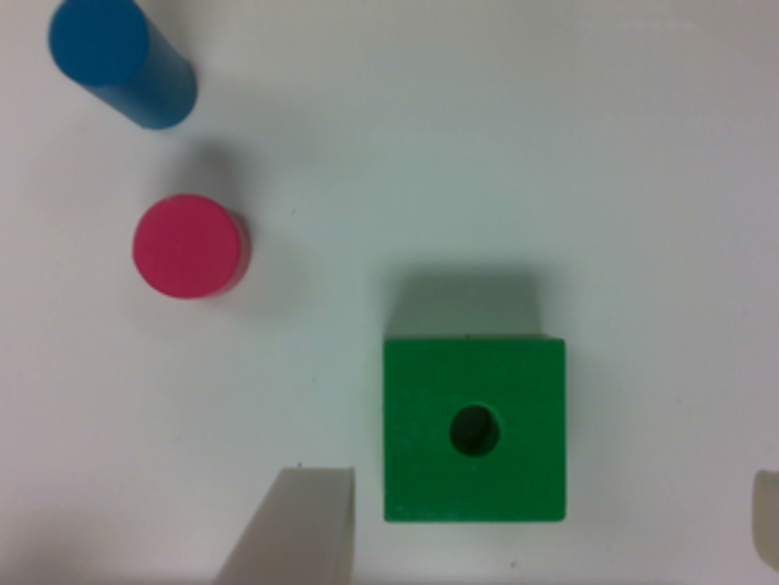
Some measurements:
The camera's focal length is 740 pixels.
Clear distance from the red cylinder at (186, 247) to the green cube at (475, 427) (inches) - 2.1 inches
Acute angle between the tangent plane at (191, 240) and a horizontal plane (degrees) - 1 deg
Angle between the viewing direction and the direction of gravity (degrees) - 1 deg
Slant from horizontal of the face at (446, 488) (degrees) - 1 deg
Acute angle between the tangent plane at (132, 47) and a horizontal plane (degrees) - 4 deg
